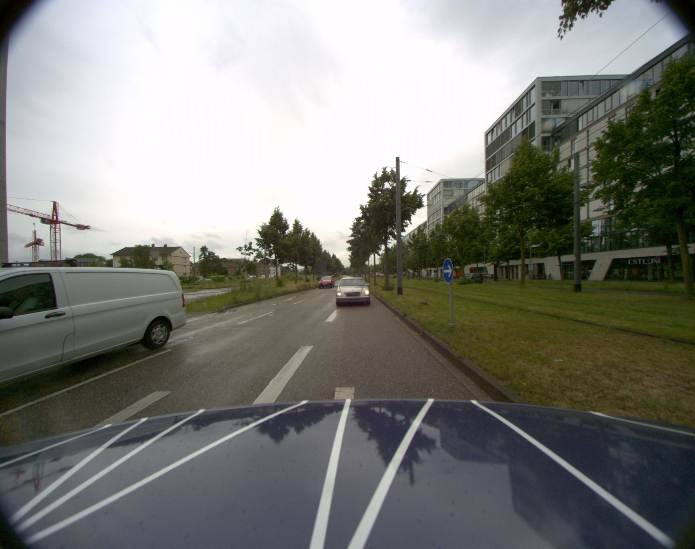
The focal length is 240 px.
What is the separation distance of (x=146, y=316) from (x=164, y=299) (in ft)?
2.14

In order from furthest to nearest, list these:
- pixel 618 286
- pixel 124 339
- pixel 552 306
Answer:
pixel 618 286
pixel 552 306
pixel 124 339

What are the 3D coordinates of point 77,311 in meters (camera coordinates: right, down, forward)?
(-4.60, 0.57, 4.14)

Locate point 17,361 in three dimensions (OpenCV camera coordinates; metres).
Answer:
(-4.58, 1.16, 3.37)

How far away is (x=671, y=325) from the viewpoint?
6.35 metres

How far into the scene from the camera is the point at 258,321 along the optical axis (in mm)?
9697

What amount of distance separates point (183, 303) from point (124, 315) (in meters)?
1.65

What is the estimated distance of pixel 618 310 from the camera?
8938 millimetres

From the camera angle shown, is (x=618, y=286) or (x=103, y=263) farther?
(x=103, y=263)

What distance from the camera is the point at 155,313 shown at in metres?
5.59

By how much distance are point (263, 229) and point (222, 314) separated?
19.3 metres

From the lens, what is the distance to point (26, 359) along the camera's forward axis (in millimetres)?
3457

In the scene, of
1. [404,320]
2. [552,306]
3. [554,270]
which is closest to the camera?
[404,320]

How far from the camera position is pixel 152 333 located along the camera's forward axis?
548 cm

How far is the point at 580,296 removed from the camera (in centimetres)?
1396

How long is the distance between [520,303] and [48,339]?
48.7ft

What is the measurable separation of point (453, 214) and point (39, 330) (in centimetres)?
3328

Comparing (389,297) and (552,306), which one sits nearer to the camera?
(552,306)

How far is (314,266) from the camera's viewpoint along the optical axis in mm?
60734

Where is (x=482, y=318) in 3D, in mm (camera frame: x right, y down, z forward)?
(4343, 1332, 7910)

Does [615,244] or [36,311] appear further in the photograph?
[615,244]

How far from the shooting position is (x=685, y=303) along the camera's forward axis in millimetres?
10117

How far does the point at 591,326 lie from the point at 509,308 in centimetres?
341
